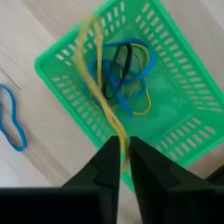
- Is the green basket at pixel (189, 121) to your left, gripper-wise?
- No.
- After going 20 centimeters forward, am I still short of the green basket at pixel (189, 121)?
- No.
